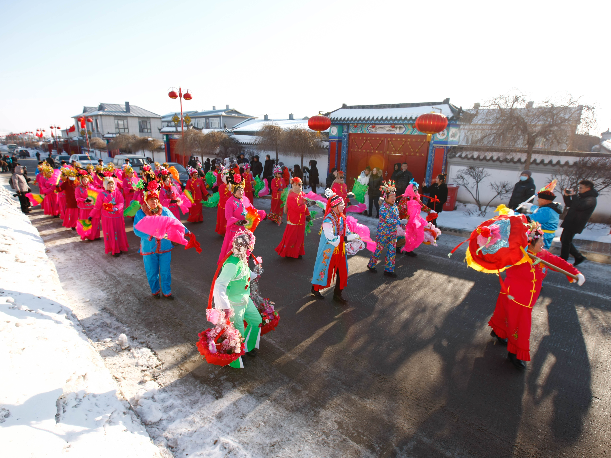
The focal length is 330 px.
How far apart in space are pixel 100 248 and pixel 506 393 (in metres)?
8.57

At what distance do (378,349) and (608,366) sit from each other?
2.74 metres

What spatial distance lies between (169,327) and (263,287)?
1810mm

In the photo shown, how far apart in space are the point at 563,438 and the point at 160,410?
3.78m

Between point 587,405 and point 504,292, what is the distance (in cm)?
130

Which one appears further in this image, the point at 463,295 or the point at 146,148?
the point at 146,148

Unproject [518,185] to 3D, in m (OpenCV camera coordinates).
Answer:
(5.11, -1.04, 7.96)

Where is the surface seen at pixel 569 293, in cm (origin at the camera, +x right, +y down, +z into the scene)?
(465, 114, 587)

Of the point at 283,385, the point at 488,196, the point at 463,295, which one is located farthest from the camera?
the point at 488,196

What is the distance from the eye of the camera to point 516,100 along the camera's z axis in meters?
10.3

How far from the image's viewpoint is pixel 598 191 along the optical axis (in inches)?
368

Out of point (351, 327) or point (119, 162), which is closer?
point (351, 327)

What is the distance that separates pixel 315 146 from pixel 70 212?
11202mm

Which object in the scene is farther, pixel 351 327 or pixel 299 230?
pixel 299 230

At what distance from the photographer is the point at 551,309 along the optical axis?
5319mm

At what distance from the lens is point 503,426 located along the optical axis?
3131 millimetres

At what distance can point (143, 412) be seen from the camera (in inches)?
124

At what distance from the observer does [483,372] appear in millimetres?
3873

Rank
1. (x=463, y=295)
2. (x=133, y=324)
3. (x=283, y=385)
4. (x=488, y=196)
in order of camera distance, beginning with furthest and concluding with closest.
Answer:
(x=488, y=196), (x=463, y=295), (x=133, y=324), (x=283, y=385)

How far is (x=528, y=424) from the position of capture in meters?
3.17

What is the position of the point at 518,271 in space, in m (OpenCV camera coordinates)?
(2.43, 0.49, 3.79)

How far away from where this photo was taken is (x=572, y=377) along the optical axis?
381 cm

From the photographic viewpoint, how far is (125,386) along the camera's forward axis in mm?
3491
